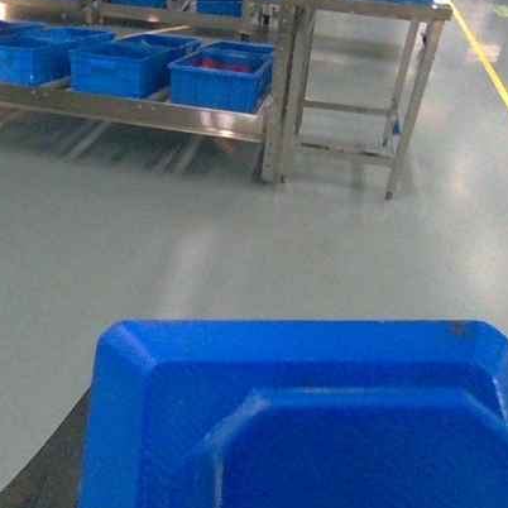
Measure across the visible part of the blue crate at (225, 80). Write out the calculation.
Actual size ≈ 40.7 cm
Edges: (171, 74), (269, 86)
Apparent size = √((269 − 171)² + (86 − 74)²) = 99 px
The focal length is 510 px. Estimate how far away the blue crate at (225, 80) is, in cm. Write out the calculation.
Depth = focal length × actual size ÷ apparent size = 510 × 40.7 ÷ 99 = 209.7 cm
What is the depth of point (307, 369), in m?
0.064
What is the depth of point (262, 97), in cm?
216.6
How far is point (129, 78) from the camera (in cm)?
208.1
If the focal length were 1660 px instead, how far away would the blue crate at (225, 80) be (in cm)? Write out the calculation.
Depth = focal length × actual size ÷ apparent size = 1660 × 40.7 ÷ 99 = 682.4 cm
